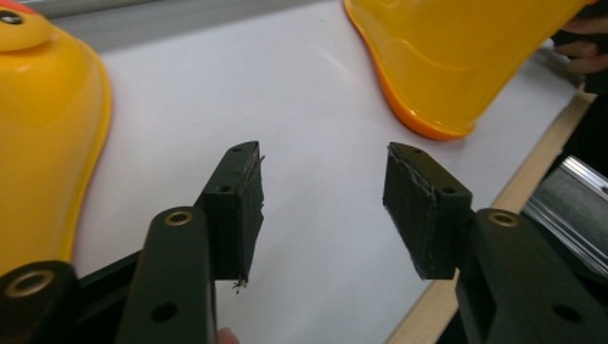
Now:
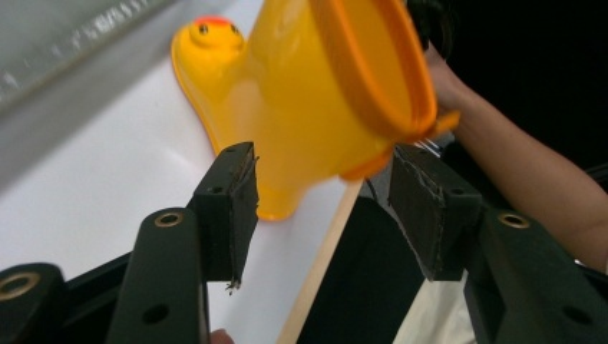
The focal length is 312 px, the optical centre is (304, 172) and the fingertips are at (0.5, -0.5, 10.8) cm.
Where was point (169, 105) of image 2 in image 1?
[333, 22]
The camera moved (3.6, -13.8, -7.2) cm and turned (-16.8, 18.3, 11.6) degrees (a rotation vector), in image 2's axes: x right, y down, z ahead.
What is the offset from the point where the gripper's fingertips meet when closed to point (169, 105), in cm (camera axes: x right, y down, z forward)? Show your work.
In image 1: (333, 22)
Lens distortion: small
Corrected for the turn = (333, 22) rotated by (16.8, -18.3, -11.6) degrees = (176, -116)
Shift in y = -116 - 105 = -221 px
Pixels from centre = -116 - 172 = -288 px
Depth = (focal length * move down - pixels from centre * move ahead) / shift = (312 * (-13.8) - (-288) * (-7.2)) / (-221) = (-4305.6 - 2073.6) / (-221) = -6379.2 / (-221) = 28.9 cm
Right of the camera = (x - centre x) * depth / focal length = (169 - 304) * 28.9 / 312 = -12.5 cm
Down from the camera = (y - centre y) * depth / focal length = (105 - 172) * 28.9 / 312 = -6.2 cm
Offset = (right, down, depth) - fingertips = (-12.5, -6.2, 28.9) - (0.5, -0.5, 10.8) = (-13.0, -5.7, 18.1) cm
Would closing now pinch that exact spot? no
